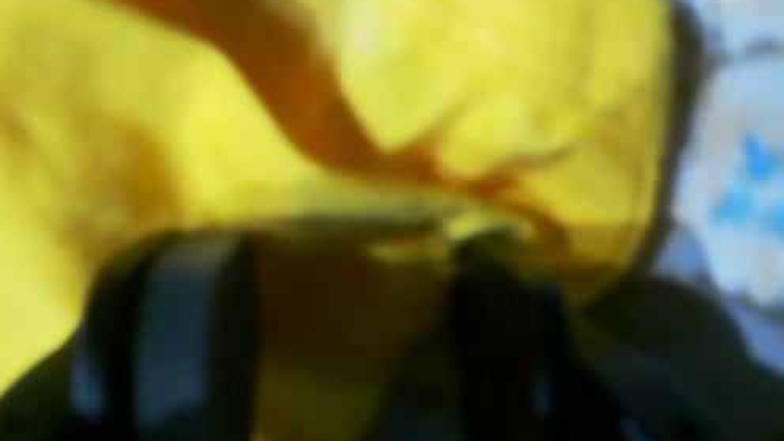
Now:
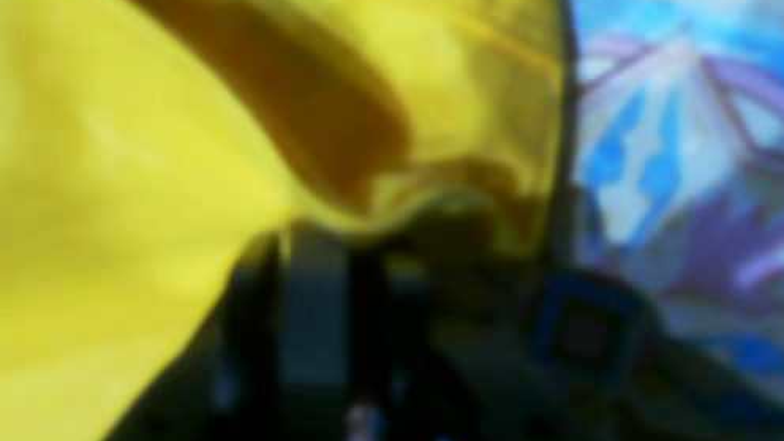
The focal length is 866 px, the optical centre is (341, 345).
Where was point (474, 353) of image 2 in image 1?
on the gripper
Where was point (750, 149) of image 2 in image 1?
moved
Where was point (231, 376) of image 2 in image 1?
on the gripper
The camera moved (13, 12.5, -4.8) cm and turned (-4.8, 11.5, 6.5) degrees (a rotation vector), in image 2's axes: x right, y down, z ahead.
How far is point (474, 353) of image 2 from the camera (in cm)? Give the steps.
Same point in image 1: it moves with the camera, so can't triangulate
Estimated depth ≈ 9.2 cm
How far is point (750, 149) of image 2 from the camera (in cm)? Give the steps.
Same point in image 1: it moved, so can't triangulate
Estimated depth ≈ 11.3 cm
